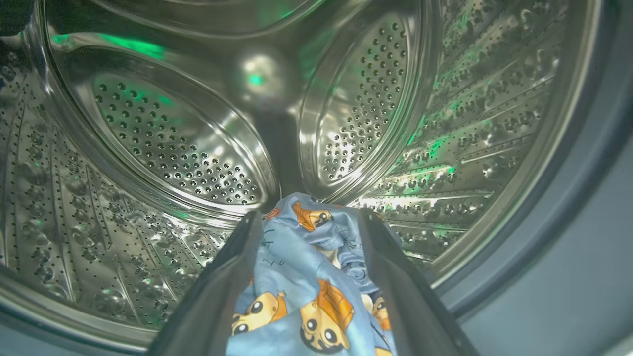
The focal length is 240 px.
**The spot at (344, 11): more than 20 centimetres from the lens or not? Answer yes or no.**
Yes.

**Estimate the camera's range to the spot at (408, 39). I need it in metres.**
Depth: 0.309 metres.

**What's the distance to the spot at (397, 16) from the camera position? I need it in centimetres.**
29.4 centimetres from the camera.

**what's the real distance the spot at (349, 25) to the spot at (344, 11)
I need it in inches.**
Just about 0.7 inches.

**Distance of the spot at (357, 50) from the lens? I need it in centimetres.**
31.1 centimetres or so.

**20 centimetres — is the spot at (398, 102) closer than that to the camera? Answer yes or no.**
No.

